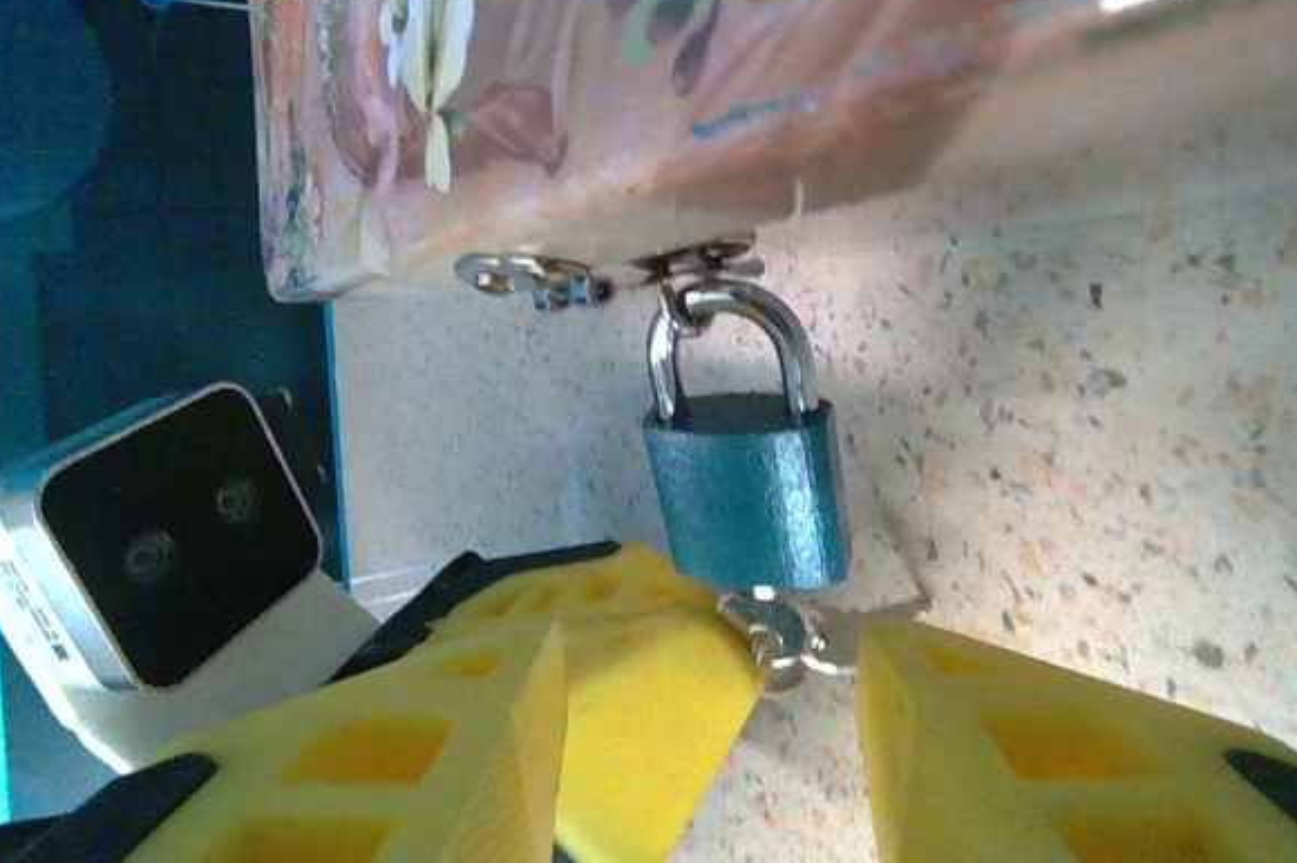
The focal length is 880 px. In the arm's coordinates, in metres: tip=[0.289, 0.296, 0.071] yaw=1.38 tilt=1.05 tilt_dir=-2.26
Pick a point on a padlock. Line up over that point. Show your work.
Padlock: at (745, 461)
Spot straight below the gripper: (1069, 561)
Offset right in the picture ≈ -0.005 m
Offset up in the picture ≈ 0.020 m
Picture right, in the arm's axes = (cos(yaw), sin(yaw)) = (cos(1.38), sin(1.38)) = (0.190, 0.982)
Picture up, in the arm's axes = (-sin(yaw), cos(yaw)) = (-0.982, 0.190)
Move = offset right × picture right + offset up × picture up = -0.005 × (0.190, 0.982) + 0.020 × (-0.982, 0.190) = (-0.021, -0.001) m
New position = tip + move = (0.289, 0.296) + (-0.021, -0.001) = (0.268, 0.295) m
Length of the move = √((-0.021)² + (-0.001)²) = 0.021 m
Lined up to begin with (within 0.02 m)? 0.021 ≥ 0.02, so no
